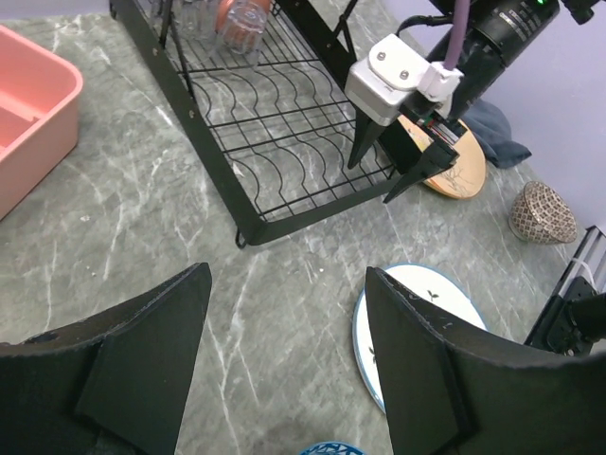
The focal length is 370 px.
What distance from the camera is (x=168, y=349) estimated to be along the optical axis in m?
0.105

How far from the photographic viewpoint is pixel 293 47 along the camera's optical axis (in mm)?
622

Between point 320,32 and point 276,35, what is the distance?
0.260ft

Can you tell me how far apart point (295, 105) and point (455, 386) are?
0.544 meters

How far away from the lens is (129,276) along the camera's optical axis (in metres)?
0.353

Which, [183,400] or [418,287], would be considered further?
[418,287]

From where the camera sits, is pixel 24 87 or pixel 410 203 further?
pixel 410 203

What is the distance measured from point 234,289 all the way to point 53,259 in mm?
169

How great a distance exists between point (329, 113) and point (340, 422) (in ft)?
1.424

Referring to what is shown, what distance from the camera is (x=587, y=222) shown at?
78.0cm

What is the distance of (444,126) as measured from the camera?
0.283 meters

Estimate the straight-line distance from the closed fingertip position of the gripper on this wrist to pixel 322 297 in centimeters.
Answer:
28.6

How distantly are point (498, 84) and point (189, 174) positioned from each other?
0.700m

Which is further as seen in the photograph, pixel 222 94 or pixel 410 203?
pixel 410 203

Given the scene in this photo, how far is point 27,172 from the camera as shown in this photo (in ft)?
1.049

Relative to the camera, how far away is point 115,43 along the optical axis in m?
0.476

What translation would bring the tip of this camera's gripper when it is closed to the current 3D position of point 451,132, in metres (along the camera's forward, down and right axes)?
(0.134, -0.093, 0.121)

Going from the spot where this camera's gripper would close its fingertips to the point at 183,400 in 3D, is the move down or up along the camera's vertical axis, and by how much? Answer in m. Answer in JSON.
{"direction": "down", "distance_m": 0.038}

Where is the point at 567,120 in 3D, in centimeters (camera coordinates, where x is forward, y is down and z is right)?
(72.8, -21.6, 52.9)

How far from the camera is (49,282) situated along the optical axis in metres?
0.324

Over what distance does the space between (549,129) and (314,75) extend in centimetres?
51.2

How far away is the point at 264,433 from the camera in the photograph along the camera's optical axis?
33.8 centimetres

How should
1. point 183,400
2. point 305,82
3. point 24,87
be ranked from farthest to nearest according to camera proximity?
point 305,82
point 24,87
point 183,400

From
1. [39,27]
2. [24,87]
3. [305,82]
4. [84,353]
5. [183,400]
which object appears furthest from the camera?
[305,82]

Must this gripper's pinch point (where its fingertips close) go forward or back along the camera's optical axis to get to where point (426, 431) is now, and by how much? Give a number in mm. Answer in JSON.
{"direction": "back", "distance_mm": 72}

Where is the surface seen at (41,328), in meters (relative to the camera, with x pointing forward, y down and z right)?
(0.306, 0.082, -0.217)

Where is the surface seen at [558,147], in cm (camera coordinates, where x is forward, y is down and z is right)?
(75.8, -17.0, 53.0)
